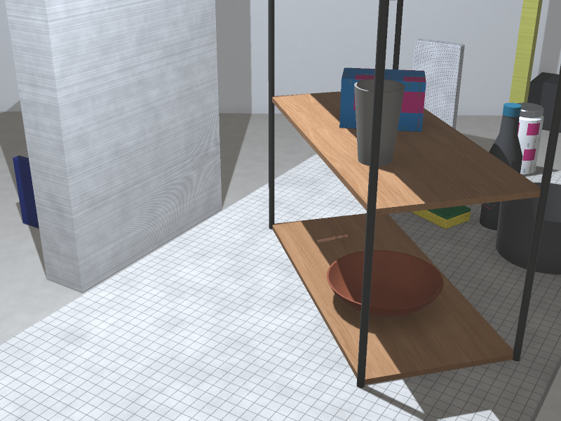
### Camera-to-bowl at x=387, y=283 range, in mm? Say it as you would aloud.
One thousand one hundred seventy-two millimetres

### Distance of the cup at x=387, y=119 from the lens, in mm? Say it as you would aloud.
Nine hundred forty-six millimetres

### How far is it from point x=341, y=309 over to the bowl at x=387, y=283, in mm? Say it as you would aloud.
One hundred four millimetres

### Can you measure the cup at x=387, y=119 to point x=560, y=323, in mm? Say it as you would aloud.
Four hundred twenty-three millimetres

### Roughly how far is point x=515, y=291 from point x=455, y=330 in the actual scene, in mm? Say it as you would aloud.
One hundred seventy-three millimetres

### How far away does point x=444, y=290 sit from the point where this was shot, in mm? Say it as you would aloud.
One thousand one hundred sixty-four millimetres

